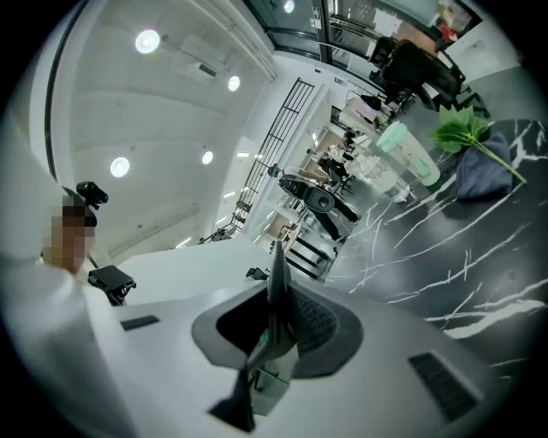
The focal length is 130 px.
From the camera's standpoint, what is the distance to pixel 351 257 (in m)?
0.46

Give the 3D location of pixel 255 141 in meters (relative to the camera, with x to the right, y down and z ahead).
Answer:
(-0.887, -3.147, 4.847)

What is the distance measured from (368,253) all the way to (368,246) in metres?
0.03

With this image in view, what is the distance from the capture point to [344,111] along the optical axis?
11.129ft

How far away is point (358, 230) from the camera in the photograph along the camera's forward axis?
52.2 cm

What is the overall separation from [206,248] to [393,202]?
13.423 ft

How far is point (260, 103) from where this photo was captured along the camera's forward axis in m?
4.08

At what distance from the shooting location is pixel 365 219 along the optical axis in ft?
1.69

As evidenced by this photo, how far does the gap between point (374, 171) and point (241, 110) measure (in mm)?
5483

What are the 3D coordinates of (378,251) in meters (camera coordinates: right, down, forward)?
(0.315, 0.103, 0.333)

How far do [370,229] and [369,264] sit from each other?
6.20 inches

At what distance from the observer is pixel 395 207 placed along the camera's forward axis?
35.6cm

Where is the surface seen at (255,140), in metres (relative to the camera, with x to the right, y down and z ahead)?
(-0.886, -3.180, 4.834)

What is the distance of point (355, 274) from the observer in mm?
371

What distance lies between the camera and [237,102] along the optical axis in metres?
3.53

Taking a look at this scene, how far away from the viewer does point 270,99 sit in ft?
12.87

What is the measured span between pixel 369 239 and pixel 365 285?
182 mm
